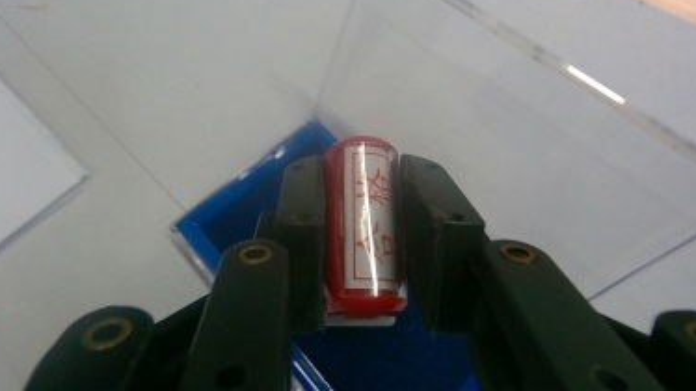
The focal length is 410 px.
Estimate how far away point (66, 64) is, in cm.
24.2
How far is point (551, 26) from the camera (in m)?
0.257
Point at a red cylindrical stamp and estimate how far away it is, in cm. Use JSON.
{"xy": [365, 295], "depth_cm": 8.1}
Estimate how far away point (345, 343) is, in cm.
15.5
